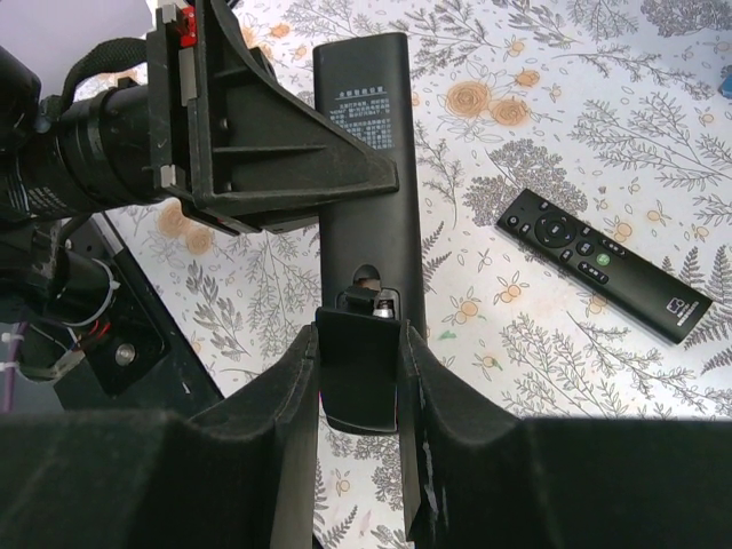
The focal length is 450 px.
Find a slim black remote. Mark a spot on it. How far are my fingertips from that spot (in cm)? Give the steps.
Where the fingertips would meet: at (362, 337), depth ~ 14.9 cm
Slim black remote: at (657, 297), depth ~ 30.6 cm
Ahead = object depth - fingertip depth = 30.6 - 14.9 = 15.7 cm
Right of the fingertips ~ 20.1 cm
Down from the fingertips ~ -0.6 cm
Total distance = sqrt(ahead**2 + right**2 + down**2) = sqrt(15.7**2 + 20.1**2 + (-0.6)**2) = 25.5 cm
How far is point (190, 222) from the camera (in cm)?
43.7
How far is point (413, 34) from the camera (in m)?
0.449
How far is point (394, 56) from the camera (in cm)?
20.5
